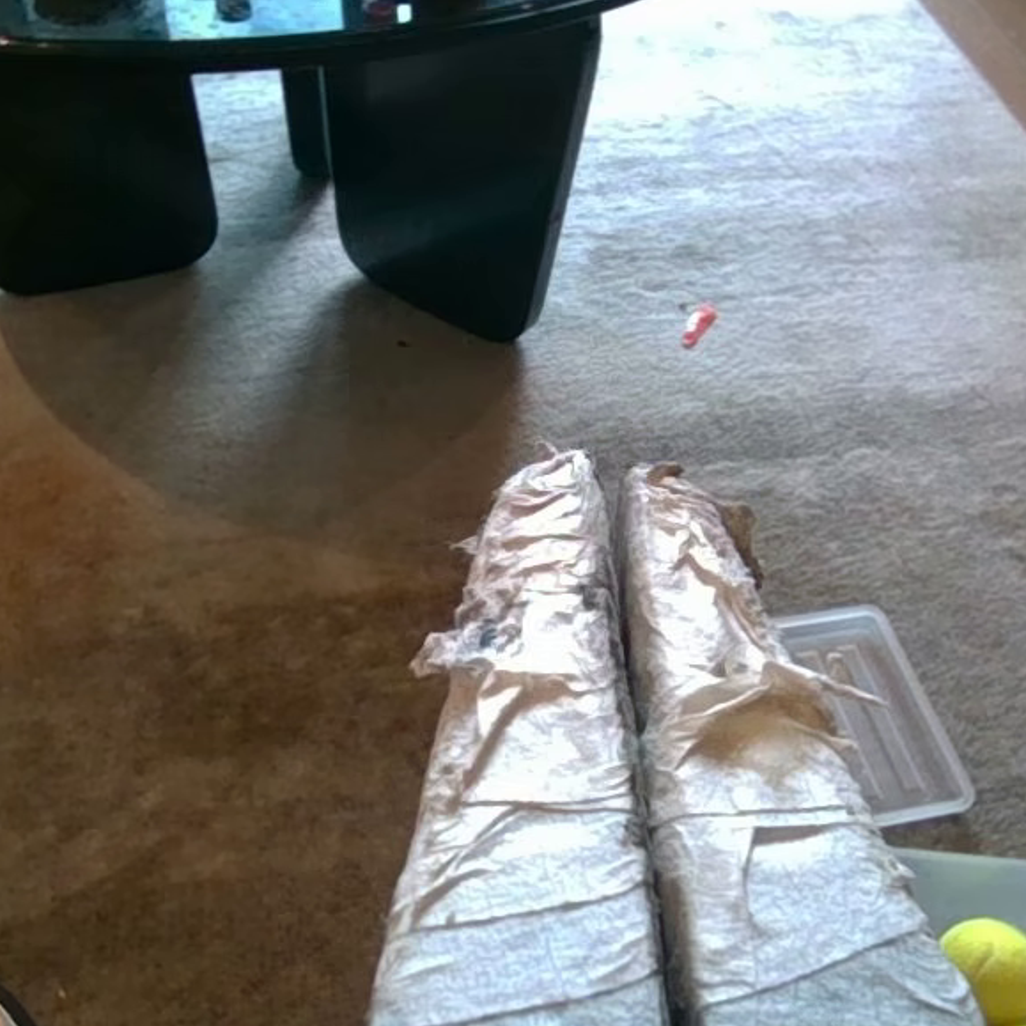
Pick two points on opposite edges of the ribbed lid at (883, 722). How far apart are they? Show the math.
True size ≈ 18.7 cm
Edge pixels: (825, 610), (933, 817)
Size in the image = √((933 - 825)² + (817 - 610)²) = 233 px
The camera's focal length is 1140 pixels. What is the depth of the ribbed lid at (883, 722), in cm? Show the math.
Distance from the camera = focal length × true size / size in the image = 1140 × 18.7 / 233 = 91.5 cm
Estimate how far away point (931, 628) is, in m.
0.93
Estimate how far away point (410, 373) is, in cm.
111.6
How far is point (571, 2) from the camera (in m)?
0.68
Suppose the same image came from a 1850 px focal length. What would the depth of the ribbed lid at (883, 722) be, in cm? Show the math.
Distance from the camera = focal length × true size / size in the image = 1850 × 18.7 / 233 = 148.5 cm
